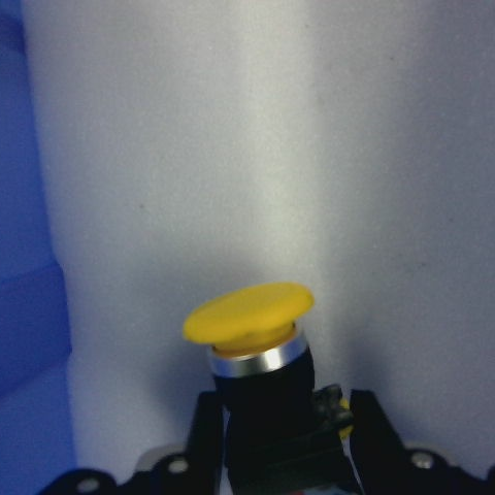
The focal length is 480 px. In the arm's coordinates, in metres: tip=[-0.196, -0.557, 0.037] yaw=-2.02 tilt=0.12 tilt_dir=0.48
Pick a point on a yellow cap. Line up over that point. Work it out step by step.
Yellow cap: pixel (250, 320)
Spot straight below the gripper: (285, 420)
Gap right in the picture ≈ -0.008 m
Gap up in the picture ≈ 0.039 m
Picture right, in the arm's axes = (cos(yaw), sin(yaw)) = (cos(-2.02), sin(-2.02)) = (-0.434, -0.901)
Picture up, in the arm's axes = (-sin(yaw), cos(yaw)) = (0.901, -0.434)
Move = gap right · picture right + gap up · picture up = -0.008 · (-0.434, -0.901) + 0.039 · (0.901, -0.434) = (0.039, -0.010) m
Goal = tip + move = (-0.196, -0.557) + (0.039, -0.010) = (-0.157, -0.567) m
Length of the move = √(0.039² + (-0.010)²) = 0.040 m
Lined up already (within 0.02 m)? 0.040 ≥ 0.02, so no
